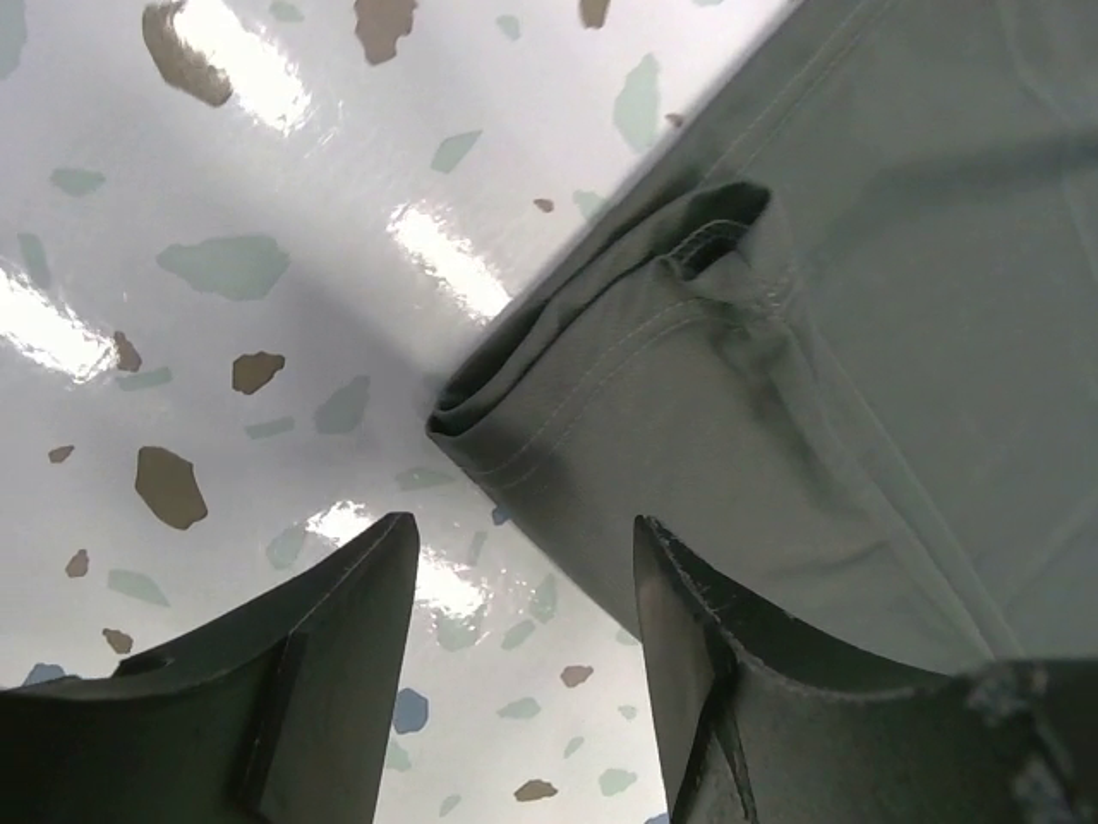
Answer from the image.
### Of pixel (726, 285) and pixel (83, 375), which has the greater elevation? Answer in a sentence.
It's pixel (726, 285).

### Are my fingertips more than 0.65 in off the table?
Yes.

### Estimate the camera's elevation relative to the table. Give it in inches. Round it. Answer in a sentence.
The camera is at 6 in.

